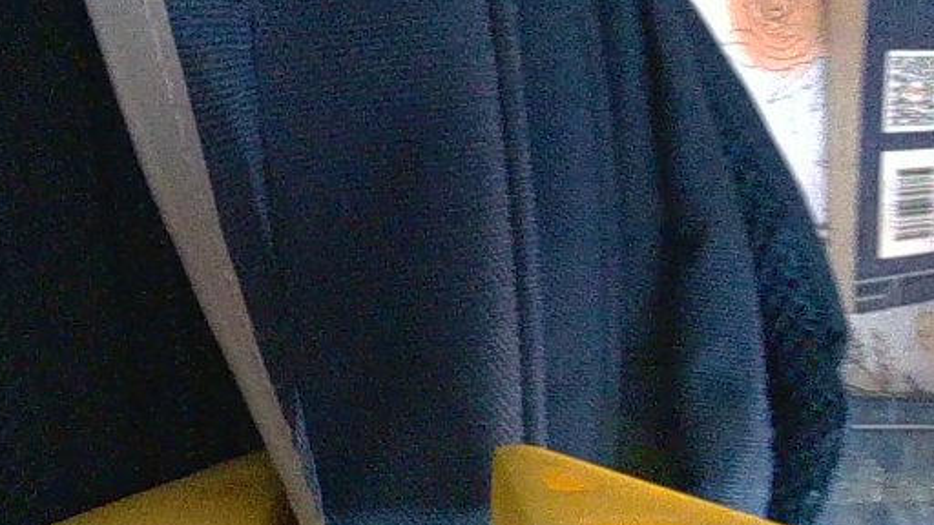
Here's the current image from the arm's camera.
### Find: distance between gripper tips and the navy fabric located at 515,221. (in inches) Tell me briefly.
Around 1.5 inches, I'd say.

